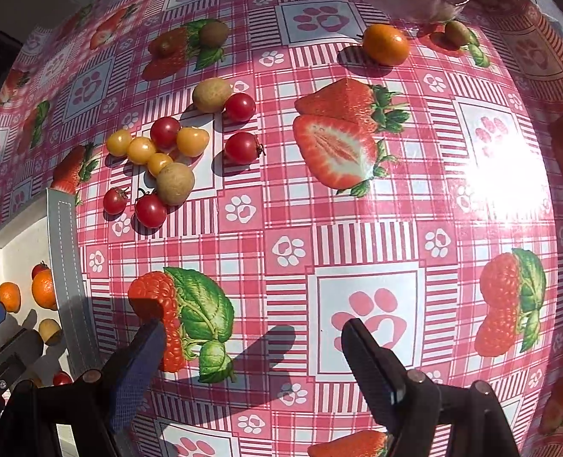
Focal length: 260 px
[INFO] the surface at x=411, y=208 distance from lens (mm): 153
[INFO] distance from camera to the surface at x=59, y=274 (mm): 151
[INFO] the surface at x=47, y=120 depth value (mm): 215
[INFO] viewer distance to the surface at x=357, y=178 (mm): 157
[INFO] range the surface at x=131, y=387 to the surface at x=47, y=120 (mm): 353
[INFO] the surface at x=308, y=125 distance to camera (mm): 167
